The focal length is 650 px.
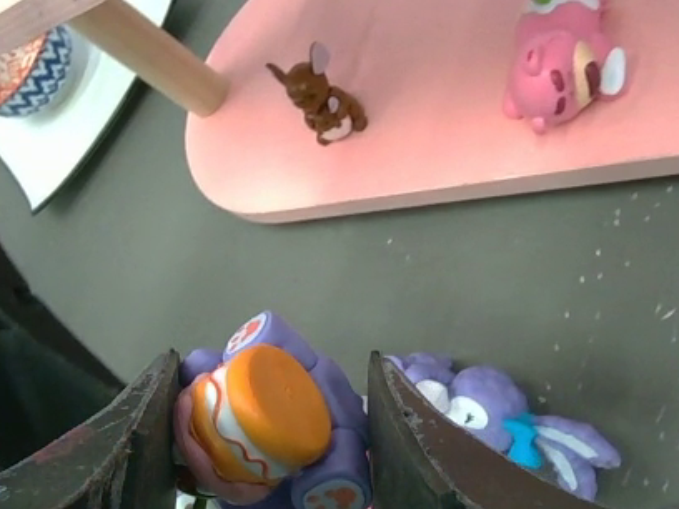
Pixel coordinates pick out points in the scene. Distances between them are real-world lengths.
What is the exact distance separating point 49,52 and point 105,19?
0.236 m

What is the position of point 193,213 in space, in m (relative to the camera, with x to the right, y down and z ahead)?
(-0.098, -0.027, 0.435)

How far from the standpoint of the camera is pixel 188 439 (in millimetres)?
111

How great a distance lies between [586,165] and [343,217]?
0.137m

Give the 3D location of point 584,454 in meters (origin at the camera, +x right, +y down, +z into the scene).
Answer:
(0.083, 0.068, 0.224)

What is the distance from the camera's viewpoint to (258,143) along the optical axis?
37.7 cm

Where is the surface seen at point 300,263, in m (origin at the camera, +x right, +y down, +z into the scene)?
(-0.022, 0.005, 0.365)

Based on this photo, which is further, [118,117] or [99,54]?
[99,54]

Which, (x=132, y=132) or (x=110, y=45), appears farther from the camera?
(x=132, y=132)

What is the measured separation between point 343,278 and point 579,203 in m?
0.121

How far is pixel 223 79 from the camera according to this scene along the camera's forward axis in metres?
0.413

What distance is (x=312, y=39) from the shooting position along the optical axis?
1.250 feet

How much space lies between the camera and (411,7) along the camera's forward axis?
0.343 metres

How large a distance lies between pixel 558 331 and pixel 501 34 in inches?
5.37

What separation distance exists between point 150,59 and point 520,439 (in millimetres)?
282

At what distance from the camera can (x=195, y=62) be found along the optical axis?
39.4 cm

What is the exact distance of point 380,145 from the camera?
32.3cm

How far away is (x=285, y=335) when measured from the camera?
0.443 ft

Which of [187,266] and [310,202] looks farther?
[187,266]

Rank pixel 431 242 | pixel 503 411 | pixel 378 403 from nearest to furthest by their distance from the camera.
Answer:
pixel 378 403 → pixel 503 411 → pixel 431 242

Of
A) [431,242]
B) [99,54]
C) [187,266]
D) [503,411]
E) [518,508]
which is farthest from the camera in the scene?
[99,54]

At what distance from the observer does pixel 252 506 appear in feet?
0.430

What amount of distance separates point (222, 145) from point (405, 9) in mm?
132
